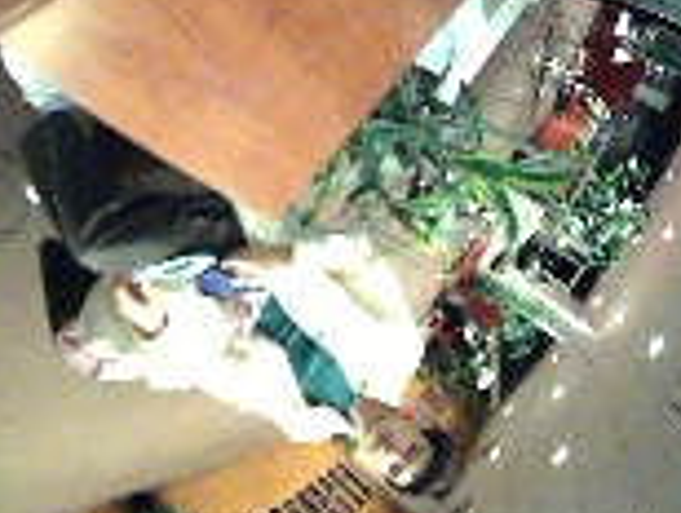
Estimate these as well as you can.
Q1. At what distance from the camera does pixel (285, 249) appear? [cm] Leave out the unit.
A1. 80.0

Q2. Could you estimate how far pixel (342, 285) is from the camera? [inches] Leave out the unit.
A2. 36.4

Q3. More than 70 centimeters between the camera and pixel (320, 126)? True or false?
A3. False

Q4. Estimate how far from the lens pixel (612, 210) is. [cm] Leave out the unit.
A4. 298.3

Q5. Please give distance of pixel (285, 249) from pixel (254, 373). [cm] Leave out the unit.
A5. 35.2

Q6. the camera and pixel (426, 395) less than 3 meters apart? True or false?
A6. False

